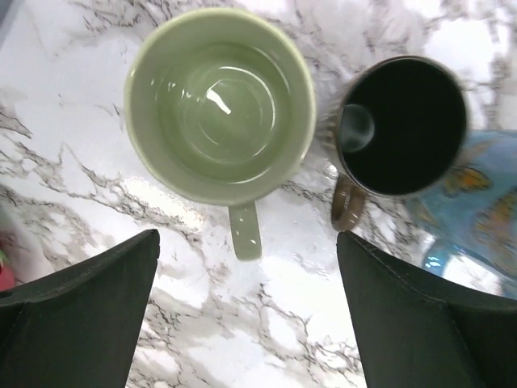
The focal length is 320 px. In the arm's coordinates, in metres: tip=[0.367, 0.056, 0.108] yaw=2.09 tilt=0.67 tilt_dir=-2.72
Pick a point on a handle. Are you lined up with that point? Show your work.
Handle: at (246, 242)
Where the gripper would land, going straight down: (243, 197)
Gap right in the picture ≈ 0.002 m
Gap up in the picture ≈ -0.037 m
Picture right, in the arm's axes = (cos(yaw), sin(yaw)) = (cos(2.09), sin(2.09)) = (-0.496, 0.868)
Picture up, in the arm's axes = (-sin(yaw), cos(yaw)) = (-0.868, -0.496)
Move = gap right × picture right + gap up × picture up = 0.002 × (-0.496, 0.868) + (-0.037) × (-0.868, -0.496) = (0.031, 0.020) m
Goal = tip + move = (0.367, 0.056) + (0.031, 0.020) = (0.398, 0.076) m
Length of the move = √(0.031² + 0.020²) = 0.037 m
Lined up (within 0.02 m)? 0.037 ≥ 0.02, so no
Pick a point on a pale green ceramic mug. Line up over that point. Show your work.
Pale green ceramic mug: at (221, 104)
Where the gripper would land, going straight down: (243, 197)
Gap right in the picture ≈ -0.014 m
Gap up in the picture ≈ 0.067 m
Picture right, in the arm's axes = (cos(yaw), sin(yaw)) = (cos(2.09), sin(2.09)) = (-0.496, 0.868)
Picture up, in the arm's axes = (-sin(yaw), cos(yaw)) = (-0.868, -0.496)
Move = gap right × picture right + gap up × picture up = -0.014 × (-0.496, 0.868) + 0.067 × (-0.868, -0.496) = (-0.051, -0.045) m
Goal = tip + move = (0.367, 0.056) + (-0.051, -0.045) = (0.316, 0.011) m
Length of the move = √((-0.051)² + (-0.045)²) = 0.068 m
Lined up before the move (within 0.02 m)? 0.068 ≥ 0.02, so no
